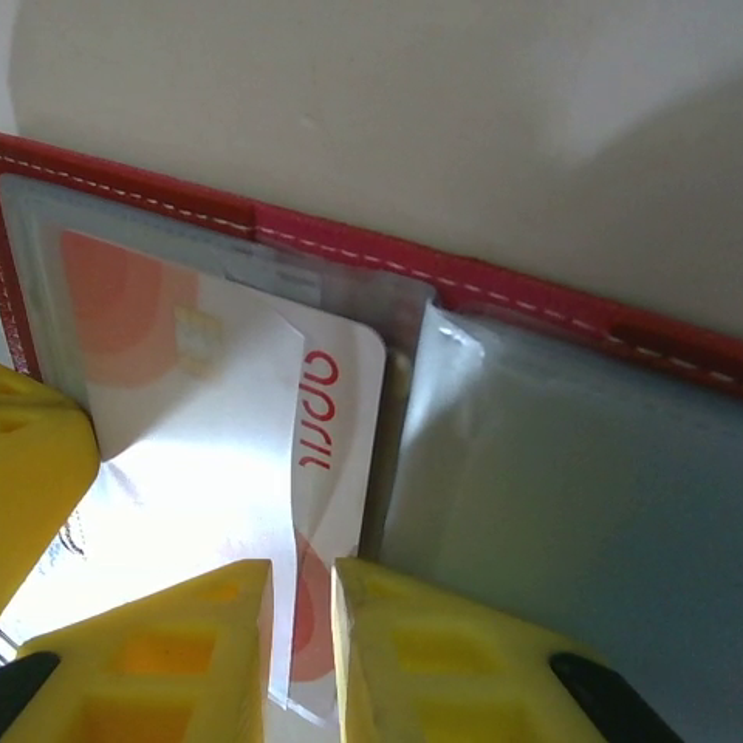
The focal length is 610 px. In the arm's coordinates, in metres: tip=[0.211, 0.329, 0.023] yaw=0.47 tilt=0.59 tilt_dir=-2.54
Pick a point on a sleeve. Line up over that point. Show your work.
Sleeve: at (338, 418)
Going straight down, the gripper lands at: (316, 574)
Gap right in the image ≈ 0.003 m
Gap up in the image ≈ 0.031 m
Image right, in the arm's axes = (cos(yaw), sin(yaw)) = (cos(0.47), sin(0.47)) = (0.892, 0.453)
Image up, in the arm's axes = (-sin(yaw), cos(yaw)) = (-0.453, 0.892)
Move = gap right · image right + gap up · image up = 0.003 · (0.892, 0.453) + 0.031 · (-0.453, 0.892) = (-0.011, 0.029) m
Goal = tip + move = (0.211, 0.329) + (-0.011, 0.029) = (0.200, 0.358) m
Length of the move = √((-0.011)² + 0.029²) = 0.031 m
Lined up before the move (within 0.02 m)? 0.031 ≥ 0.02, so no
